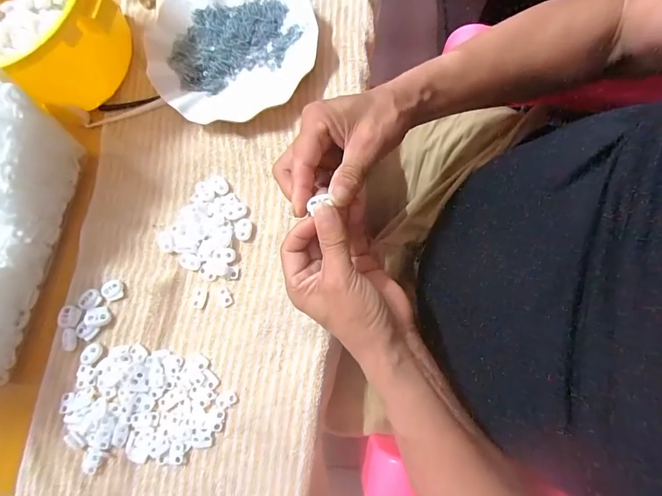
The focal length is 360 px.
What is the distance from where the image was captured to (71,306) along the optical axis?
358 millimetres

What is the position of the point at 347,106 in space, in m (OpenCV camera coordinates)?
(0.013, -0.110, 0.280)

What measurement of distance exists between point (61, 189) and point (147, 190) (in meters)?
0.078

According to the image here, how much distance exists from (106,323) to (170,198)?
13.8 cm

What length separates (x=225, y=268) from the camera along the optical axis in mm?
356

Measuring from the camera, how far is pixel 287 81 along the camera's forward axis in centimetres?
38.6

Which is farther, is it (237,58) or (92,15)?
(237,58)

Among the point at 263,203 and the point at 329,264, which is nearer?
the point at 329,264

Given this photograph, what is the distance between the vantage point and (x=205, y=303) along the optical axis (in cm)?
35.6

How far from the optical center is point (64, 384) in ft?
1.148

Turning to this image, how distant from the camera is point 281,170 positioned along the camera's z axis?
0.304 metres

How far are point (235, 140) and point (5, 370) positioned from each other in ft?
1.015

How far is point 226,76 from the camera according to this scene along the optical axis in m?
0.398

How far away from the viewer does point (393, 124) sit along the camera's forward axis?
28.1 centimetres

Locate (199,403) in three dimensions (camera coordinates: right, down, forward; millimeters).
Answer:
(-122, 144, 335)

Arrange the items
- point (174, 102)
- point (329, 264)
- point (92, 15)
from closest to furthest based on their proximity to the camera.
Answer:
point (329, 264), point (92, 15), point (174, 102)

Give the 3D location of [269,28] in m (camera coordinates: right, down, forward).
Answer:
(-0.068, -0.243, 0.399)

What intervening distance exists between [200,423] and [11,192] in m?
0.261

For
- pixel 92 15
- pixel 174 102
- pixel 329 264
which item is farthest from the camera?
pixel 174 102

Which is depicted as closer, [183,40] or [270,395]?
[270,395]

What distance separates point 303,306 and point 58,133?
28.8cm

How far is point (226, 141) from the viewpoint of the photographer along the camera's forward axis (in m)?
0.385

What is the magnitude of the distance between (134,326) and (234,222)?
14.2cm
